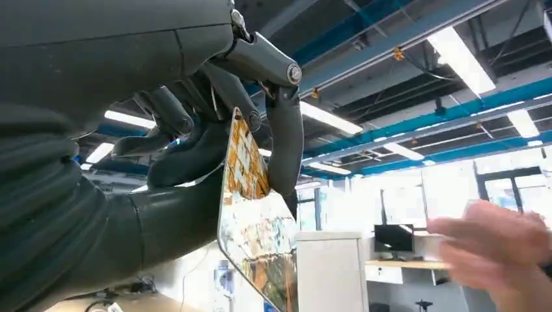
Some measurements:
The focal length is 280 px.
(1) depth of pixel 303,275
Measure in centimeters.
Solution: 43.9 centimeters.
